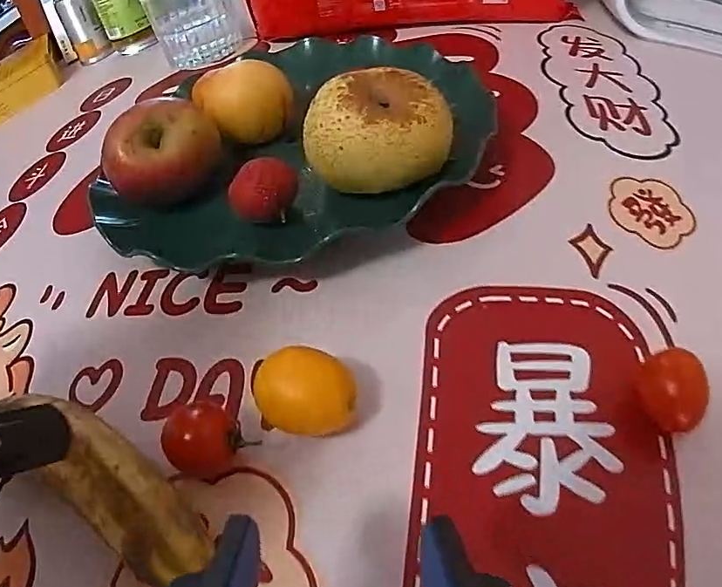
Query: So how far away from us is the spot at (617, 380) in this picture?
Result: About 7.4 in.
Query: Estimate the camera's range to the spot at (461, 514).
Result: About 6.4 in.
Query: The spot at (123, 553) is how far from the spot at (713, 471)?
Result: About 8.3 in.
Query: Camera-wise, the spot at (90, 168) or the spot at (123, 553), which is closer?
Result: The spot at (123, 553).
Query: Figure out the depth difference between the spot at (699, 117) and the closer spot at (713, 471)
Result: About 5.9 in.
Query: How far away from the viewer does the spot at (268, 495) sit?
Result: About 7.0 in.
